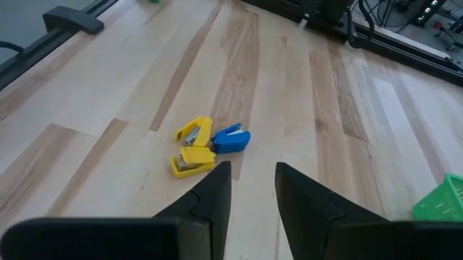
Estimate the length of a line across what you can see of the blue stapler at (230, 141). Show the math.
Physical size: about 2.5 cm
Edges: (225, 129), (235, 151)
Size in pixels = sqrt((235 - 225)^2 + (151 - 129)^2) = 24 px
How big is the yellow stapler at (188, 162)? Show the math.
Physical size: about 3.9 cm
Edges: (171, 162), (214, 162)
Size in pixels = 214 - 171 = 43 px
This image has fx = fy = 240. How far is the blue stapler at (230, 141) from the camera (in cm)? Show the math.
Distance from the camera = focal length * physical size / size in pixels = 240 * 2.5 / 24 = 25.0 cm
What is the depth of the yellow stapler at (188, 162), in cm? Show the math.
Distance from the camera = focal length * physical size / size in pixels = 240 * 3.9 / 43 = 21.8 cm
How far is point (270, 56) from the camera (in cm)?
38.1
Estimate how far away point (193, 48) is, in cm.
33.5
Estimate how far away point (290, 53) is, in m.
0.41
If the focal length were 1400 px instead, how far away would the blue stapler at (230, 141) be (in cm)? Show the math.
Distance from the camera = focal length * physical size / size in pixels = 1400 * 2.5 / 24 = 145.8 cm
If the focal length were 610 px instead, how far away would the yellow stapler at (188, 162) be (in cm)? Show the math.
Distance from the camera = focal length * physical size / size in pixels = 610 * 3.9 / 43 = 55.3 cm
